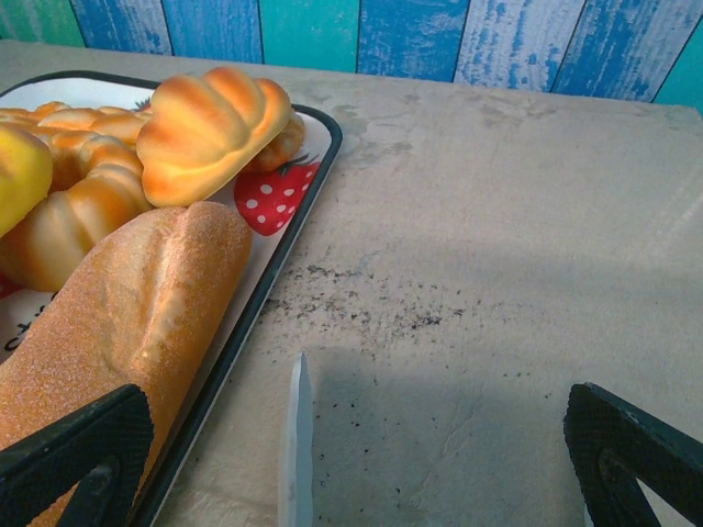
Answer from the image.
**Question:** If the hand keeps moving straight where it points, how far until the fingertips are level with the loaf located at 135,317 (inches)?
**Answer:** Approx. 2.2 in

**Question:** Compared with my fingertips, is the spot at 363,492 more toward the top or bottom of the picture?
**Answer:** Bottom

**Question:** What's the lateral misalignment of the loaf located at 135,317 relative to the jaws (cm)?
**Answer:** Left 8.0 cm

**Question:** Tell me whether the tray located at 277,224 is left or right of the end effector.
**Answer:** Left

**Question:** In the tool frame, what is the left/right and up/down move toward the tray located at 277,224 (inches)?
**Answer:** Left 1.9 in; down 1.0 in

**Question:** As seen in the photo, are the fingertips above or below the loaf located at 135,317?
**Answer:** Below

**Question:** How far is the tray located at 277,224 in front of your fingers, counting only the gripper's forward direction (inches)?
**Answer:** Approx. 6.4 in

